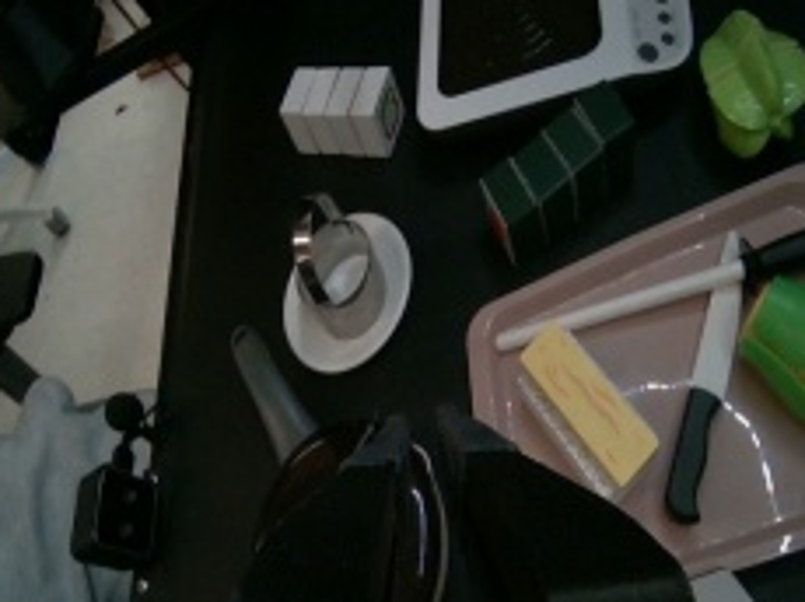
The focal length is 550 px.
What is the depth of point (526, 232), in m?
0.335
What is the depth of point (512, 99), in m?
0.367
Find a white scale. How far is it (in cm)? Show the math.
Position in the image: (551, 15)
Endpoints: (421, 29), (691, 29)
Size in pixels = 691 - 421 = 270 px
Real size ~ 18.9 cm
Depth = focal length * real size / size in pixels = 550 * 18.9 / 270 = 38.5 cm
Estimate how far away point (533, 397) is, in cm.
30.4
